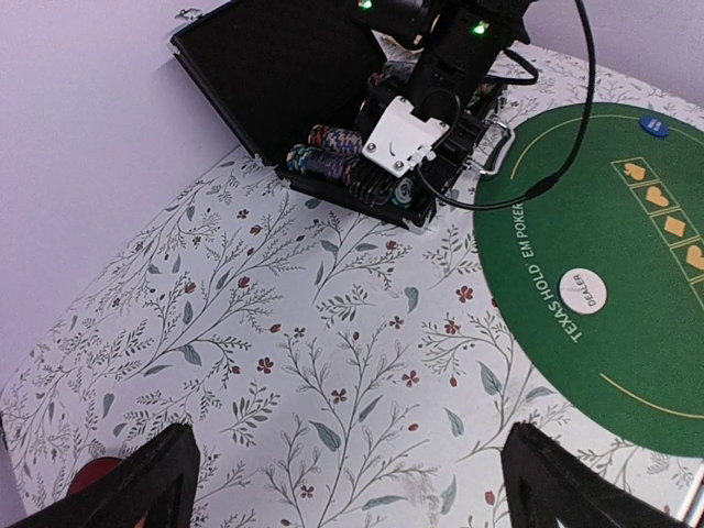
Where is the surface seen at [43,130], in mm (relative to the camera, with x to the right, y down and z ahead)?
(-374, -157, 334)

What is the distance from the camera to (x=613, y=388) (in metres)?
0.245

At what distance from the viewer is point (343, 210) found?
429 mm

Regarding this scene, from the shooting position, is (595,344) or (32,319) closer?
(595,344)

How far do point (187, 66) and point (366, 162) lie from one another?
0.258m

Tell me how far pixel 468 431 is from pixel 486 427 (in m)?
0.015

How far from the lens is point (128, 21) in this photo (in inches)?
13.63

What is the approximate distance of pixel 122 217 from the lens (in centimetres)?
47.7

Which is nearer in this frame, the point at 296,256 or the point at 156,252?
the point at 296,256

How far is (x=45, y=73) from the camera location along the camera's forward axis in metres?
0.303

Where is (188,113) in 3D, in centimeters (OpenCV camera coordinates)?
(-23.1, -20.9, 47.9)

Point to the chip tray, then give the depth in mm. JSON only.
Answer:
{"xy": [330, 154], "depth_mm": 428}

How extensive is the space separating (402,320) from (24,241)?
489 millimetres

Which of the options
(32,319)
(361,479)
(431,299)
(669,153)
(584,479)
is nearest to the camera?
(584,479)

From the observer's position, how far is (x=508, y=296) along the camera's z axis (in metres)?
0.320

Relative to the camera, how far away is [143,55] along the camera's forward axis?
38.6 cm

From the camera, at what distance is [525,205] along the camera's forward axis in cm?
37.1

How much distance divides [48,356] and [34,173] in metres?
0.261
